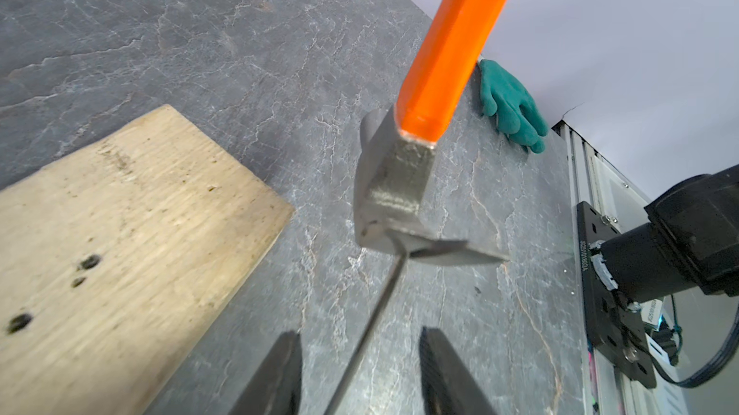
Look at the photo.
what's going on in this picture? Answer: a metal tool with an orange handle is seen close up over a grey marbled surface, with a wooden board on the left, a green glove at the back and some black equipment on the right.
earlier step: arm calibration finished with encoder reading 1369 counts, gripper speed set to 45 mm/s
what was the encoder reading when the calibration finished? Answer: 1369 counts
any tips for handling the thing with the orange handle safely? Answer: hold the handle, avoid the sharp edges
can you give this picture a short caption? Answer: orange-handled tool above a grey stone-look surface
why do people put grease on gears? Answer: it cuts down friction and wear so the gears run smoothly and last longer.
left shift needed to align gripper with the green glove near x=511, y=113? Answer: No
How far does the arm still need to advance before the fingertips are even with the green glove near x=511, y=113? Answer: Roughly 12.9 inches
